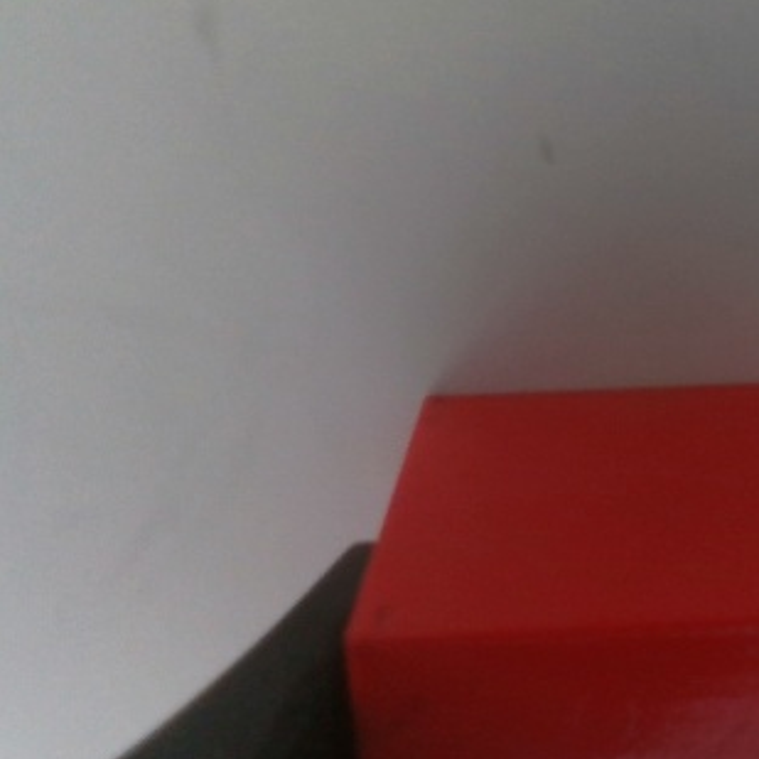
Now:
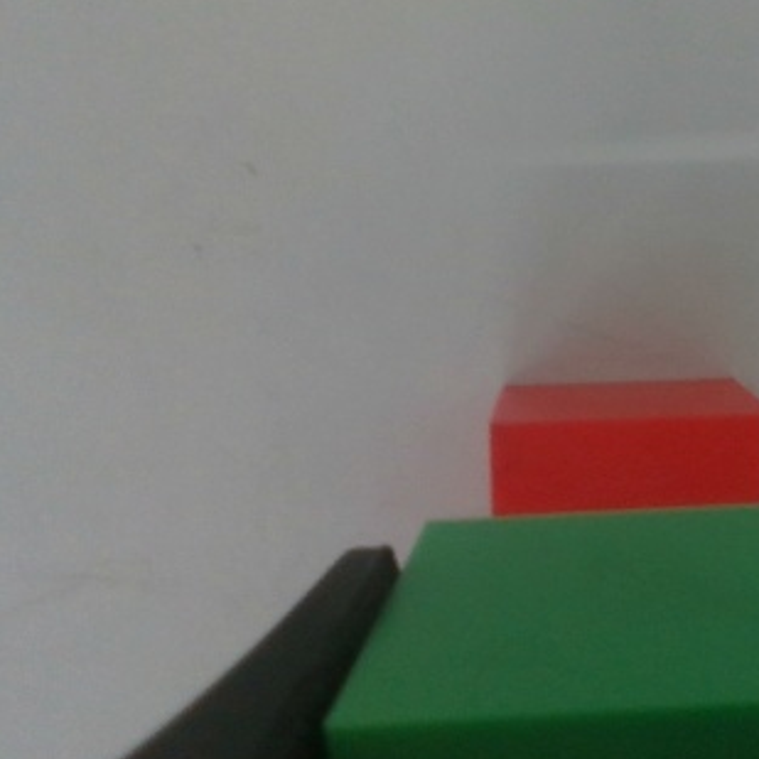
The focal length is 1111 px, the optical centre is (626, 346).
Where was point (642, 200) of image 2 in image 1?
out of view
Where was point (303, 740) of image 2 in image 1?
on the gripper
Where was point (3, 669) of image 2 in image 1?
out of view
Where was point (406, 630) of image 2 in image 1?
on the gripper
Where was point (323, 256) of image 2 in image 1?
out of view
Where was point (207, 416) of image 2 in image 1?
out of view
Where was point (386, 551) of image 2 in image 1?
on the gripper
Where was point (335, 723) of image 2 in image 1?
on the gripper
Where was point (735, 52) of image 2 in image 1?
out of view
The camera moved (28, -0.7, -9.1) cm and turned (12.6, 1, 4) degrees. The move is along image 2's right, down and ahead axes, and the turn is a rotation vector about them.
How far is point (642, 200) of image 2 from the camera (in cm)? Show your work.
Same point in image 1: out of view, so can't triangulate
Depth by eye ≈ 23.5 cm
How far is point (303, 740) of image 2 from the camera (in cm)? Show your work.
Same point in image 1: it moves with the camera, so can't triangulate
Depth by eye ≈ 8.4 cm
